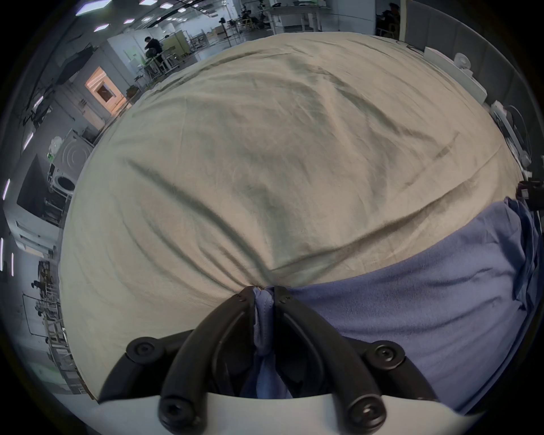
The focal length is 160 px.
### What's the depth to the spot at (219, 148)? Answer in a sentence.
Its depth is about 12.7cm.

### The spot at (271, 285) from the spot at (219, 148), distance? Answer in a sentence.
I'd say 11.7cm.

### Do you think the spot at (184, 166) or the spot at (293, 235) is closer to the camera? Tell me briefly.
The spot at (293, 235), it seems.

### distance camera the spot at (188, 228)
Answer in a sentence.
The depth is 11.0cm.

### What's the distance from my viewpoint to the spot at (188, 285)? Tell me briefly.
10.1cm or so.

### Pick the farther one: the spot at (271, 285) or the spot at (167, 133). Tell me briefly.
Farther: the spot at (167, 133)

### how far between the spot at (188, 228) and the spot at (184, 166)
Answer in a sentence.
That's roughly 6.2cm.

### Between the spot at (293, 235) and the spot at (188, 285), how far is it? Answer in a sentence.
I get 8.3cm.

